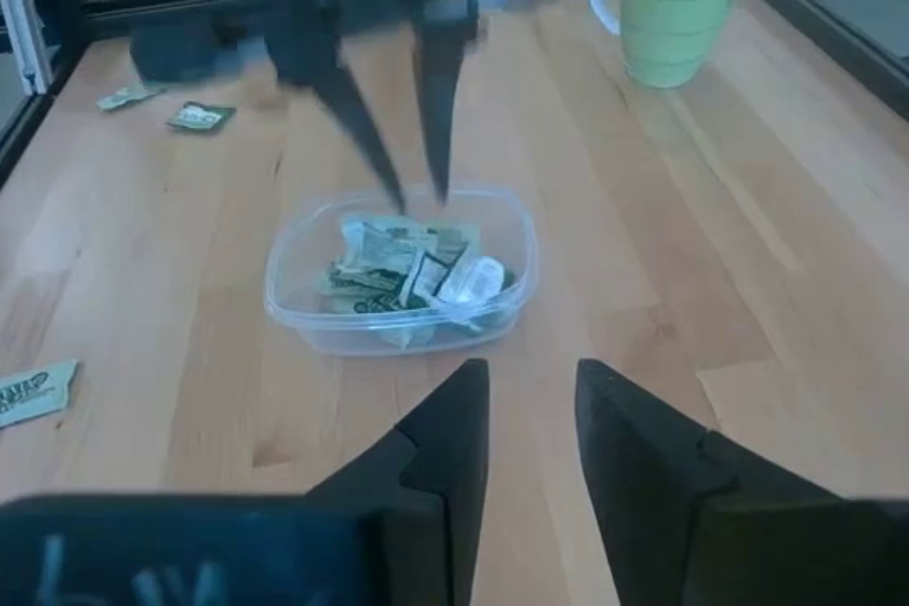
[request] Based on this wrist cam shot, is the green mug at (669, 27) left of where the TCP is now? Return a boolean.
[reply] False
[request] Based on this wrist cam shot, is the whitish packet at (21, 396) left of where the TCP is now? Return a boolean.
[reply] True
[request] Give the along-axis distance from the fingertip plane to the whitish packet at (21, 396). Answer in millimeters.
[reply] 173 millimeters.
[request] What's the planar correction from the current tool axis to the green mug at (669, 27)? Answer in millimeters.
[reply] 133 millimeters to the right, then 106 millimeters up.
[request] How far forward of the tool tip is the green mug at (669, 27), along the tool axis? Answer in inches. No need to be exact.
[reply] 14 inches.
